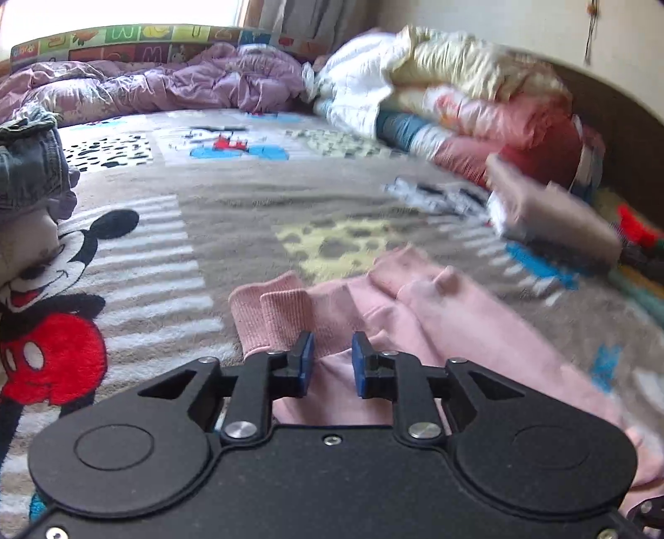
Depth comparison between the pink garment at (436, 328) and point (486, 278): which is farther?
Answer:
Point (486, 278)
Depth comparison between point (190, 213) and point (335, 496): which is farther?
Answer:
Point (190, 213)
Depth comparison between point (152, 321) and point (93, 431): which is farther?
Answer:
Point (152, 321)
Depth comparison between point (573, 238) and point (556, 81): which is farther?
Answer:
Point (556, 81)
